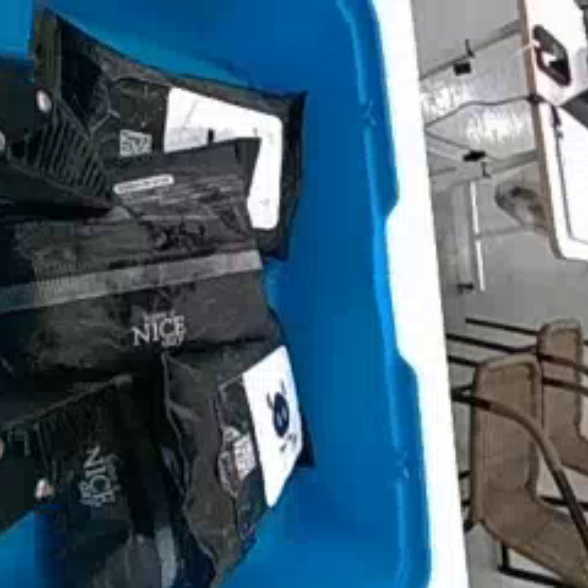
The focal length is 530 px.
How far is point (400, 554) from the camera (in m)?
0.265
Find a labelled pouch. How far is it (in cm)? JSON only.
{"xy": [233, 422], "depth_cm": 20.5}
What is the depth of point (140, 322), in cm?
19.8
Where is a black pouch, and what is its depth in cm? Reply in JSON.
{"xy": [148, 111], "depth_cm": 21.9}
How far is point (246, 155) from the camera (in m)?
0.249
